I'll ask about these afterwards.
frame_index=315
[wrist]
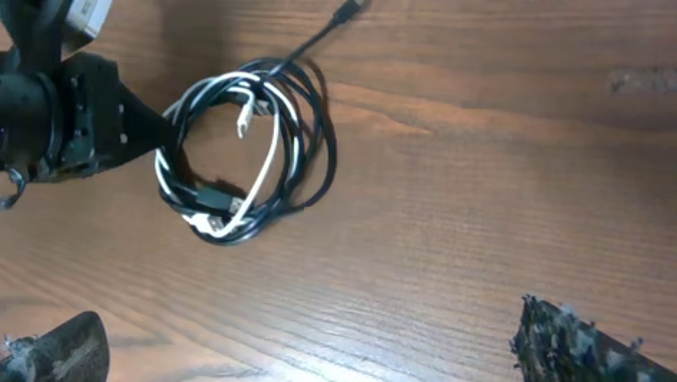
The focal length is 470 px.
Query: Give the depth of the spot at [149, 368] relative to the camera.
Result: It's about 34.3 cm away.
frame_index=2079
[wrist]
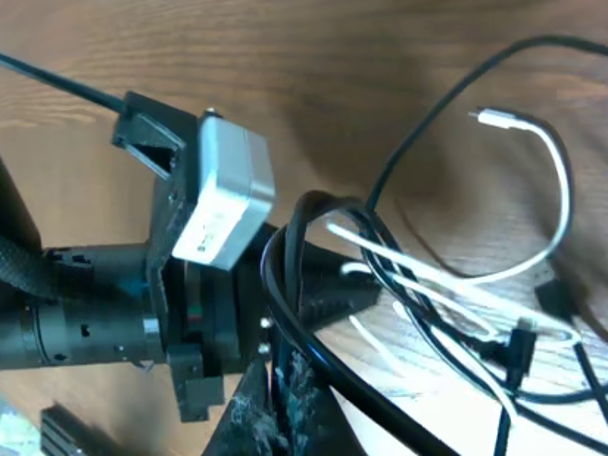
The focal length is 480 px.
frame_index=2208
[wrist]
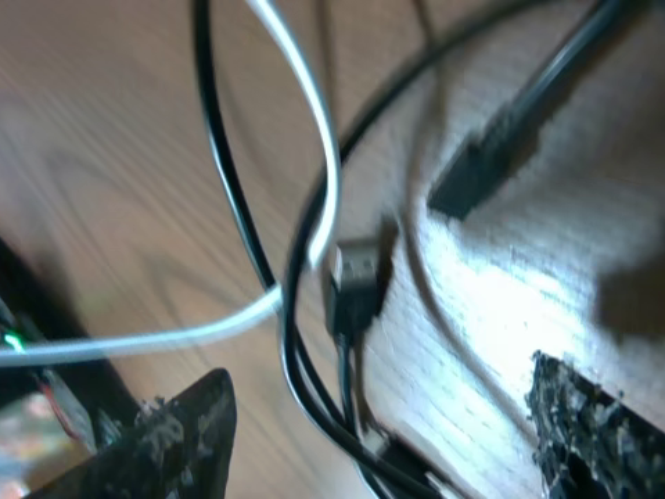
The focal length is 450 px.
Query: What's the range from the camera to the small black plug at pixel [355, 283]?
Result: 13.5 cm or so.
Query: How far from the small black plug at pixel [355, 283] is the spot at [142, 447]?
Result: Around 7.9 cm, point to point.
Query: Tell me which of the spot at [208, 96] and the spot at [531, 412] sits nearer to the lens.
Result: The spot at [531, 412] is closer to the camera.
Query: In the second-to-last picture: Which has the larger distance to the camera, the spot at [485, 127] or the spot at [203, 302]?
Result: The spot at [485, 127].
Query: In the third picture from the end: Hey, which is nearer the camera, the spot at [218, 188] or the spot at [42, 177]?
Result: It looks like the spot at [42, 177] is nearer.
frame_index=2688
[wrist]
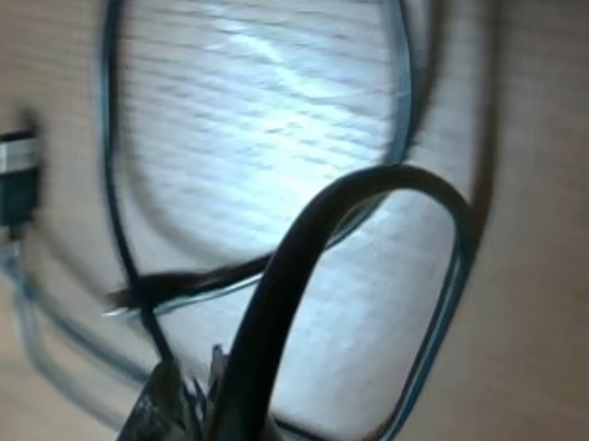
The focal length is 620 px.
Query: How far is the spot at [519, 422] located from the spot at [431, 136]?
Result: Around 8.8 cm, point to point.
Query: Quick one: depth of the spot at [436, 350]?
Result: The depth is 17.5 cm.
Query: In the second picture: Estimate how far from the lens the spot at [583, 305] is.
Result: The spot at [583, 305] sits about 25.4 cm away.
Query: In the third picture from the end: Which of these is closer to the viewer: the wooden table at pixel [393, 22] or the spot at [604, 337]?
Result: Should be the spot at [604, 337].
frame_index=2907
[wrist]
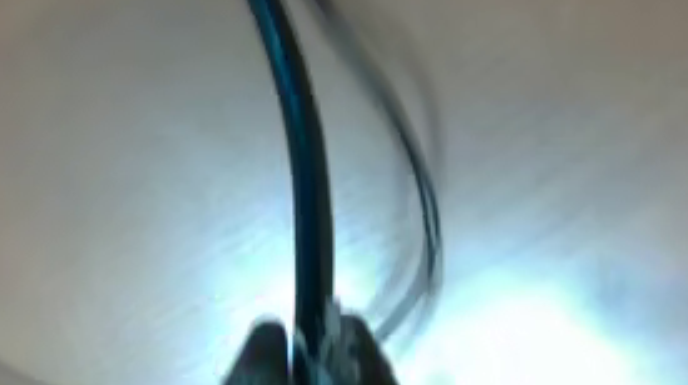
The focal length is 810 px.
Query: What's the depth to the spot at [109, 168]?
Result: Close to 28.0 cm.
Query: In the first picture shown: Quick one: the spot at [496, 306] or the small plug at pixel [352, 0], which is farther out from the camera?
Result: the small plug at pixel [352, 0]
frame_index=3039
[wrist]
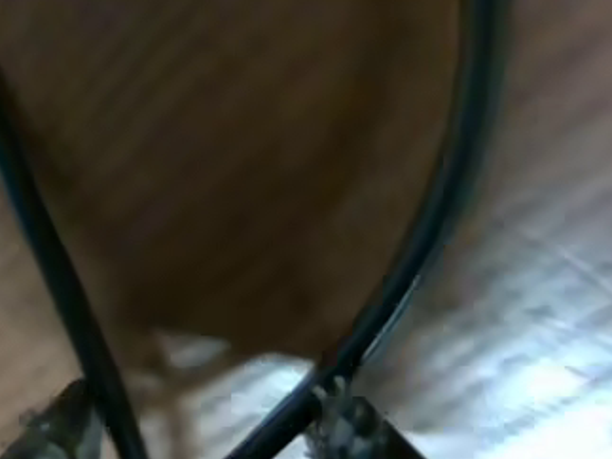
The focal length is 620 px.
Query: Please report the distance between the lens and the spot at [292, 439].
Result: About 9.4 cm from the camera.
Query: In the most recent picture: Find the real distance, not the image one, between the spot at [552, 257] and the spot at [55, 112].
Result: ~6.9 cm
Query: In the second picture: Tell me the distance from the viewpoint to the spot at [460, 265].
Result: The spot at [460, 265] sits about 29.2 cm away.
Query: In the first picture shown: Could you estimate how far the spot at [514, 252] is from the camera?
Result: Maybe 28.5 cm.
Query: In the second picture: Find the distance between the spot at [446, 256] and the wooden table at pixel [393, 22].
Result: ~15.2 cm
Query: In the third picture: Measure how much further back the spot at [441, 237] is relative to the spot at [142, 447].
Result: The spot at [441, 237] sits 5.2 cm further back.
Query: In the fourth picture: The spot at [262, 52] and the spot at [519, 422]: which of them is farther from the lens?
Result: That's the spot at [519, 422].
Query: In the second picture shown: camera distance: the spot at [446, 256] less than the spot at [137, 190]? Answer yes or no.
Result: Yes.
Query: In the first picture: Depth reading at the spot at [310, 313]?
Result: The camera is 31.4 cm from the spot at [310, 313].
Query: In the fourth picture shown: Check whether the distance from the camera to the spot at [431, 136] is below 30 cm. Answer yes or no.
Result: Yes.
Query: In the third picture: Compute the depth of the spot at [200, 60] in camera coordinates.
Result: 15.9 cm.
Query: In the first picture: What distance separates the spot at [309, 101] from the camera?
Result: 34.4 cm or so.
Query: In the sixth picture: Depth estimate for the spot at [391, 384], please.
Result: Approximately 9.5 cm.
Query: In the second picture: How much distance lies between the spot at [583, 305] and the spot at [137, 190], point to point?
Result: Roughly 40.5 cm.
